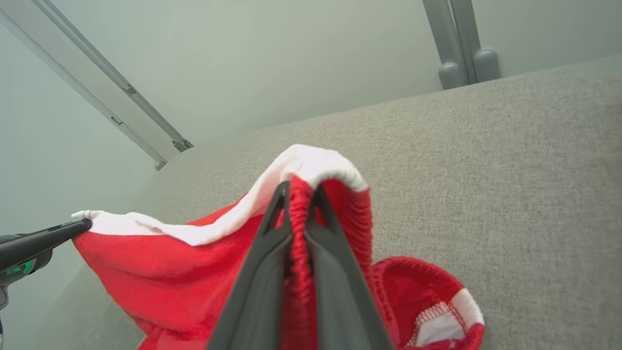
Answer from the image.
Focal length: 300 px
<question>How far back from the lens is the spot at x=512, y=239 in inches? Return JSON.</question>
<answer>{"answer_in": 7.8}</answer>
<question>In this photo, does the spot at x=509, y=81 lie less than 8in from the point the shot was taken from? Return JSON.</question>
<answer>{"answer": false}</answer>
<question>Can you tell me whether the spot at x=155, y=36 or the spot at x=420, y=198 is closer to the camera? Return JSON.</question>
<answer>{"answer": "spot at x=420, y=198"}</answer>
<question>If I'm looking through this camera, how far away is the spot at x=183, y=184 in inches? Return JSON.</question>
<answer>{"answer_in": 19.9}</answer>
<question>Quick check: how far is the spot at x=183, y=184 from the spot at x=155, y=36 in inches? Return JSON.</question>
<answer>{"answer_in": 18.7}</answer>
